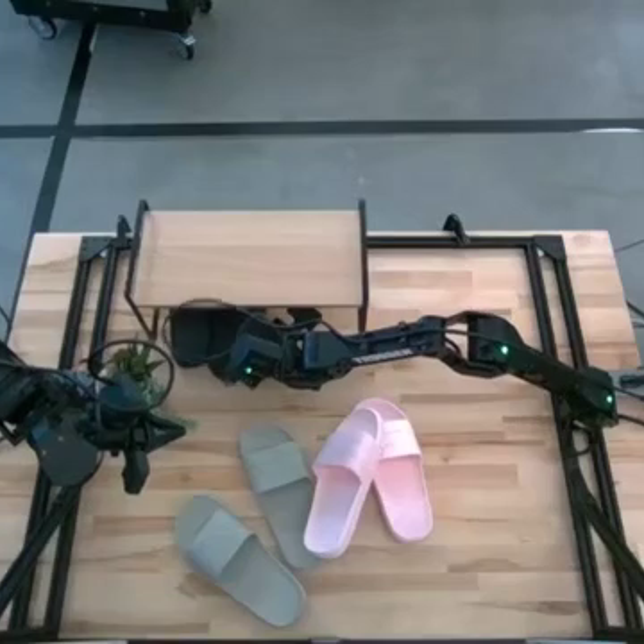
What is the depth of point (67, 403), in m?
0.92
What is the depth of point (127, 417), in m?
0.75
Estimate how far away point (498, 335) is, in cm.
77.8
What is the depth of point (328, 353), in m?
0.85
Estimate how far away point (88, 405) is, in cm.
77.1
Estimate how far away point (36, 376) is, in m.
0.71
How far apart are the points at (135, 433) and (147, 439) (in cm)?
1.8
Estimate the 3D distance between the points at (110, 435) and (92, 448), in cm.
3.1
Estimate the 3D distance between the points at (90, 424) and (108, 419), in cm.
2.6
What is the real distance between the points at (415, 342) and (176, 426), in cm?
36.8
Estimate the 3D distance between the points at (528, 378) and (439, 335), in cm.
18.2
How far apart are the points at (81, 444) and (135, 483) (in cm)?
9.9
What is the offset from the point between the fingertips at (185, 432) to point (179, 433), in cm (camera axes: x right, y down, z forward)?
-0.5, 0.0, -1.1
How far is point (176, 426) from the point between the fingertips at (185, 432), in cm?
1.8
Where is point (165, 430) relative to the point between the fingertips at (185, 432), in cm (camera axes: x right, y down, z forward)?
-2.2, -0.8, -2.9
